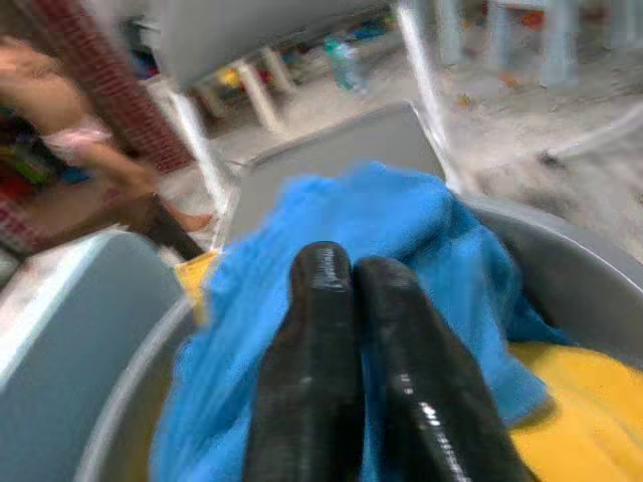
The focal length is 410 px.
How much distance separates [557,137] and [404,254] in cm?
123.5

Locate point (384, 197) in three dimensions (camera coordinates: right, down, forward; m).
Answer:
(0.036, -0.025, 0.237)

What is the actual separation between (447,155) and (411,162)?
0.194 ft

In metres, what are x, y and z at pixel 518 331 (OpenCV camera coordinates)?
(0.109, 0.052, 0.223)

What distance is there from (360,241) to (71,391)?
249 millimetres

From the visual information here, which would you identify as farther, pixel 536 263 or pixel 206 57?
pixel 206 57

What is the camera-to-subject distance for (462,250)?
198 mm

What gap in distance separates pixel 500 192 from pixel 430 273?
1.041m

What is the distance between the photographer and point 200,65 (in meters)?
0.752

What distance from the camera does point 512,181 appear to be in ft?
3.735

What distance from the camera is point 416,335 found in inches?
2.54

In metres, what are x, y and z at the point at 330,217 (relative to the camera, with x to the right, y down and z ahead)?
(0.004, -0.013, 0.230)

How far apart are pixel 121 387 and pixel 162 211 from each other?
637mm

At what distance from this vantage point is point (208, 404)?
19.6 cm

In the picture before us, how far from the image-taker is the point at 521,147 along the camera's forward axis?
4.006 feet

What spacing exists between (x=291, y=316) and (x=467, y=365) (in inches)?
1.21

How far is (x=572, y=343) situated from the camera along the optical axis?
9.56 inches

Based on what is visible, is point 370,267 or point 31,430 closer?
point 370,267

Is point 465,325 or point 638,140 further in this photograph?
point 638,140

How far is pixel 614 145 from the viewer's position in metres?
1.092

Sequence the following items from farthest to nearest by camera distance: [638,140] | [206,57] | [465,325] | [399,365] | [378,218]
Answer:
[638,140], [206,57], [378,218], [465,325], [399,365]

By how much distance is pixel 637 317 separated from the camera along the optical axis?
7.67 inches

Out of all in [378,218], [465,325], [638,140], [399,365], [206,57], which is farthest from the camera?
[638,140]
